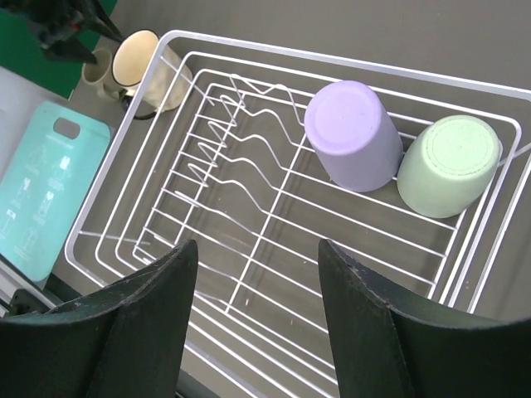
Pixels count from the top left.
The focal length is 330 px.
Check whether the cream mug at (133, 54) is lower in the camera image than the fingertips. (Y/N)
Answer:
N
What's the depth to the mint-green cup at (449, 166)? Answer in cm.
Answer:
24.0 centimetres
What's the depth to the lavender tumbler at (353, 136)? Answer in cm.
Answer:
24.7 centimetres
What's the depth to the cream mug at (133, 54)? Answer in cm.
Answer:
47.0 centimetres
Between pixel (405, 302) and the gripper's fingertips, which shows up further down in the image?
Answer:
pixel (405, 302)
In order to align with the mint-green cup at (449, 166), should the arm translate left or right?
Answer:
right
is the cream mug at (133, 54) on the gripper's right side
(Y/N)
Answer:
N
